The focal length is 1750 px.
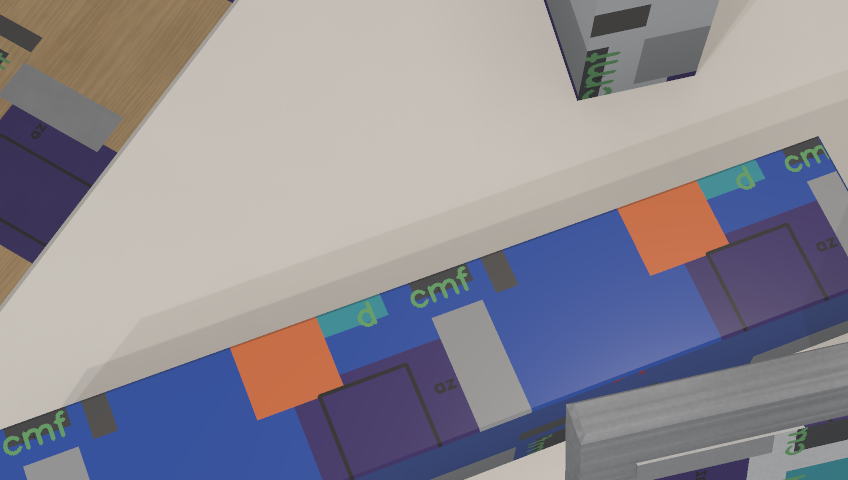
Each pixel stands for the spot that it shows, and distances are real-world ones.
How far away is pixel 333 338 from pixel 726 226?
0.345 feet

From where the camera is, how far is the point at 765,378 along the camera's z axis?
26.8cm

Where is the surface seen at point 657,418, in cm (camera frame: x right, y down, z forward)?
(3.5, 2.7, 26.4)

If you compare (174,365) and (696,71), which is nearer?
(174,365)

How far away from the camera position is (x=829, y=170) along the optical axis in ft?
1.497

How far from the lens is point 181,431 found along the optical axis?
42.3 cm

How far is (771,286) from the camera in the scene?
0.442 meters

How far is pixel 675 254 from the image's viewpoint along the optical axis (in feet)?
1.461

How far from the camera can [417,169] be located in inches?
19.54

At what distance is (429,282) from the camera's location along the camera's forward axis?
0.440 m

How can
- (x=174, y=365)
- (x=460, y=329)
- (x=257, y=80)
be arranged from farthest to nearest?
1. (x=257, y=80)
2. (x=174, y=365)
3. (x=460, y=329)

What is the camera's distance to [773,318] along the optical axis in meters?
0.439

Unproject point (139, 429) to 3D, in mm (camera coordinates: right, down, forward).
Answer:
(-69, 46, 423)

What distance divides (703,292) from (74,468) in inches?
6.35

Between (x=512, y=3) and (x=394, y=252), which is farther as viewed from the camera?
(x=512, y=3)

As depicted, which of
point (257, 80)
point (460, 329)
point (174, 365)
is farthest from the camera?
point (257, 80)

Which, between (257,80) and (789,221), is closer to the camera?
(789,221)

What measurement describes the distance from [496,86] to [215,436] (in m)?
0.145

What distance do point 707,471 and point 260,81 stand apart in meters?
0.263

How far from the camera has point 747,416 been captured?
267 mm

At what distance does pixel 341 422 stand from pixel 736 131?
15.5 cm

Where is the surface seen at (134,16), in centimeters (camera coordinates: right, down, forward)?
(-26.9, -20.8, 162.4)

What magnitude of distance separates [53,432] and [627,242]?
5.93 inches
